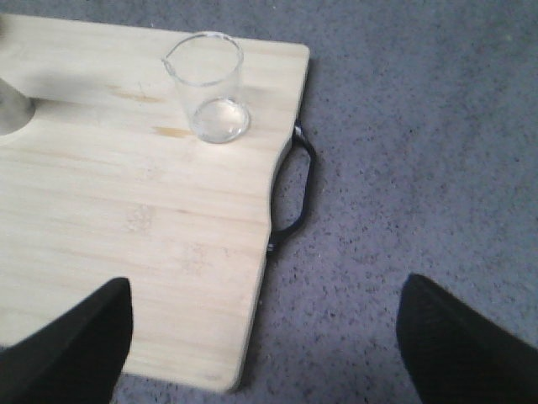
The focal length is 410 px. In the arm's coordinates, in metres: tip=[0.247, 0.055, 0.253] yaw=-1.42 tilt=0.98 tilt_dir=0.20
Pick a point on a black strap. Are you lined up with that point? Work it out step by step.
Black strap: pixel (299, 139)
Where the gripper would land if it went straight down: (294, 393)
Gap right in the image: about 0.015 m
Gap up in the image: about 0.169 m
Image right, in the arm's axes = (cos(yaw), sin(yaw)) = (cos(-1.42), sin(-1.42)) = (0.150, -0.989)
Image up, in the arm's axes = (-sin(yaw), cos(yaw)) = (0.989, 0.150)
Move = gap right * image right + gap up * image up = 0.015 * (0.150, -0.989) + 0.169 * (0.989, 0.150) = (0.169, 0.011) m
New position = tip + move = (0.247, 0.055) + (0.169, 0.011) = (0.416, 0.066) m
Distance to move = sqrt(0.169^2 + 0.011^2) = 0.169 m
Lined up (within 0.02 m)? 0.169 >= 0.02, so no
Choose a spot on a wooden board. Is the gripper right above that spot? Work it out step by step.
Wooden board: pixel (113, 191)
Where the gripper would land if it went straight down: (294, 393)
Gap right in the image: about -0.115 m
Gap up in the image: about 0.124 m
Image right, in the arm's axes = (cos(yaw), sin(yaw)) = (cos(-1.42), sin(-1.42)) = (0.150, -0.989)
Image up, in the arm's axes = (-sin(yaw), cos(yaw)) = (0.989, 0.150)
Move = gap right * image right + gap up * image up = -0.115 * (0.150, -0.989) + 0.124 * (0.989, 0.150) = (0.105, 0.132) m
New position = tip + move = (0.247, 0.055) + (0.105, 0.132) = (0.352, 0.187) m
Distance to move = sqrt(0.105^2 + 0.132^2) = 0.169 m
Lined up (within 0.02 m)? 0.169 >= 0.02, so no
